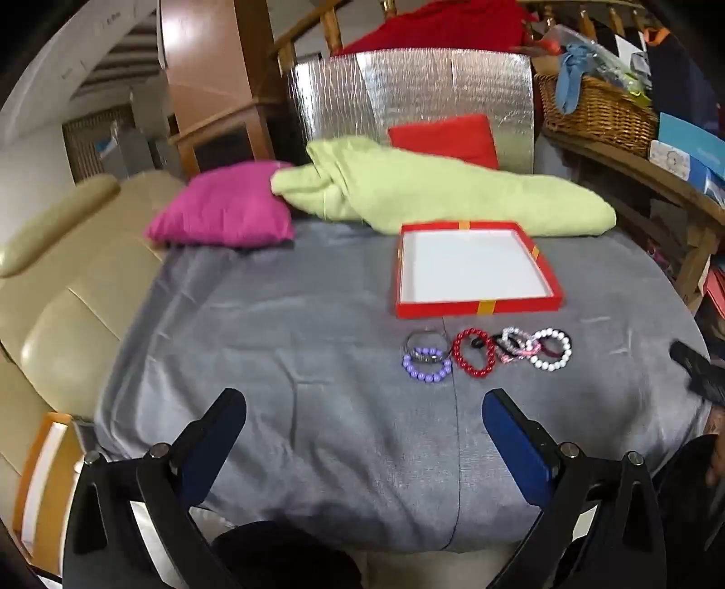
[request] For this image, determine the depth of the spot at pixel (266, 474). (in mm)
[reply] About 260 mm
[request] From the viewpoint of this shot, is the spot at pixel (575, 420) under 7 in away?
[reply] Nope
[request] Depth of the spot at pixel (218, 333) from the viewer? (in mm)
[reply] About 485 mm
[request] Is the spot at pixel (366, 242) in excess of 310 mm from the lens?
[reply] Yep
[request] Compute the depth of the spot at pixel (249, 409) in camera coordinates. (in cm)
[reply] About 33.2 cm
